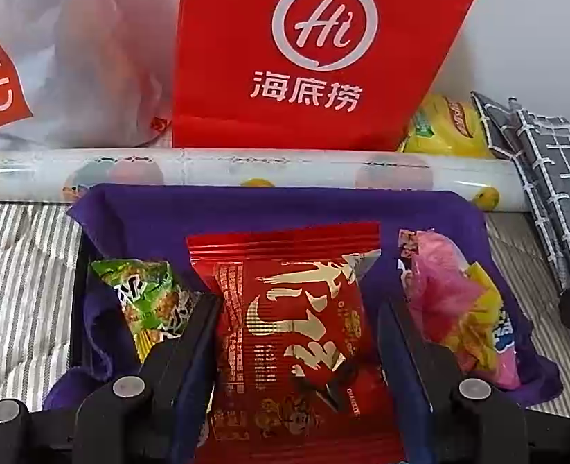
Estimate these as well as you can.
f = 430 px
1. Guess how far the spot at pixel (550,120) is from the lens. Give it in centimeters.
Around 49.0 centimeters.
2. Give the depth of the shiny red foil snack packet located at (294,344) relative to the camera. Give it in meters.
Around 0.105 meters.
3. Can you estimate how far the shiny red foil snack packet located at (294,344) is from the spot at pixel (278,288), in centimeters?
Around 1.6 centimeters.
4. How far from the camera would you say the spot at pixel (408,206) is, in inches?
Around 15.1 inches.
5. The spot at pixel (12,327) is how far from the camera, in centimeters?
Around 25.6 centimeters.
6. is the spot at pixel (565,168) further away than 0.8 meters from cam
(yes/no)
No.
